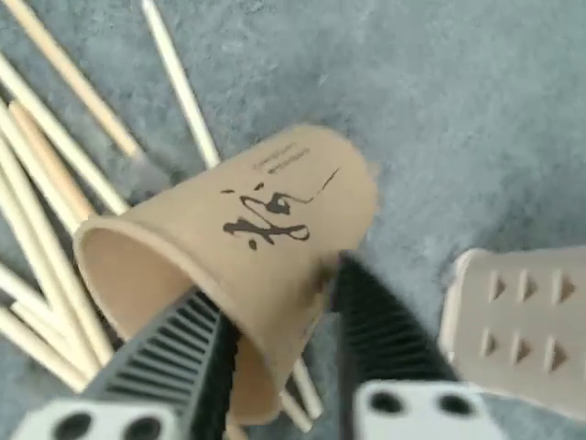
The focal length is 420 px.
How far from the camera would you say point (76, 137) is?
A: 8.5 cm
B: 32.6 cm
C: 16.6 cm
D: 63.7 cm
C
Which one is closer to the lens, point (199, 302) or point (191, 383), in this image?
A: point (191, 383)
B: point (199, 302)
A
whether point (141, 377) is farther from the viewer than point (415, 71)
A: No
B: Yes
A
